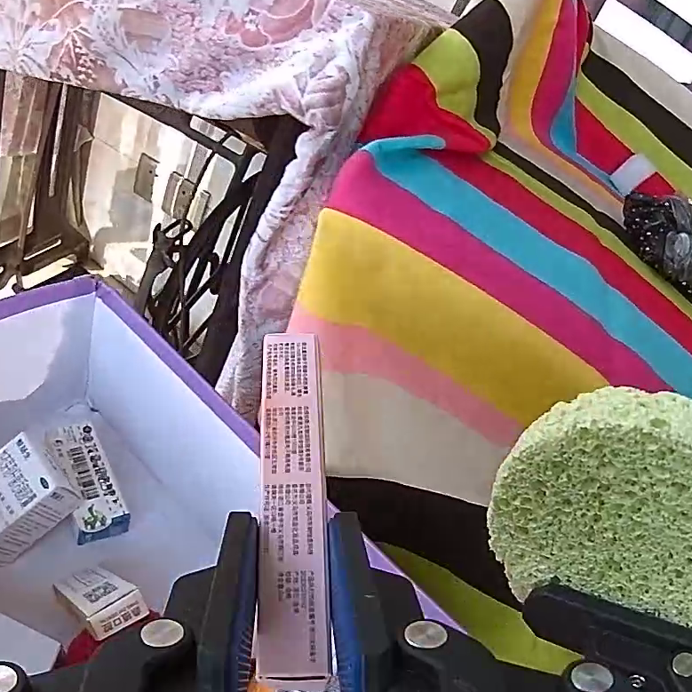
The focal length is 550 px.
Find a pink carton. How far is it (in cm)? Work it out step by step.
Location: (295, 485)
Edge pixels: (260, 507), (329, 507)
Span in pixels = 329 - 260 = 69 px
Actual span ~ 1.5 cm
Distance from the camera = focal length * actual span / span in pixels = 550 * 1.5 / 69 = 12.0 cm
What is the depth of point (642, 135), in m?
0.511
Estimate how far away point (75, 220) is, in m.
1.006
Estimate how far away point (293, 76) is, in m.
0.233
